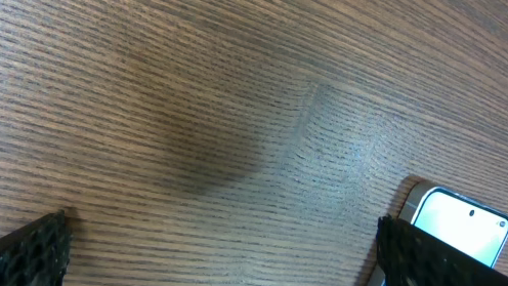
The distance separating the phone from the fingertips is 5.1 inches.
